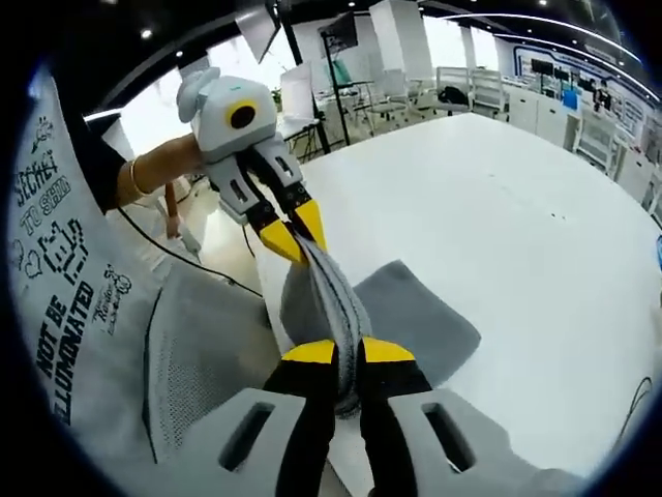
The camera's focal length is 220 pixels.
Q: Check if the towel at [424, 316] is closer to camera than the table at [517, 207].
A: Yes.
